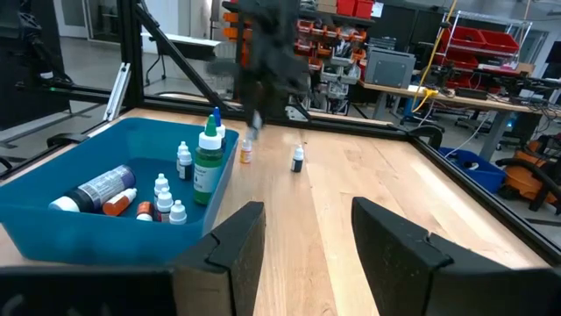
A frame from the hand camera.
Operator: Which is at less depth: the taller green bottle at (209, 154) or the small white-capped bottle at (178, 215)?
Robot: The small white-capped bottle
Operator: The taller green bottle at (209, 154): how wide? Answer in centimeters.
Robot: Roughly 3.3 centimeters
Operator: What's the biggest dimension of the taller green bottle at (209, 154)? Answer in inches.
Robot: Roughly 4.5 inches
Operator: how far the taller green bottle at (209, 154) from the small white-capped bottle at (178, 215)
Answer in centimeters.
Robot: Roughly 8.8 centimeters
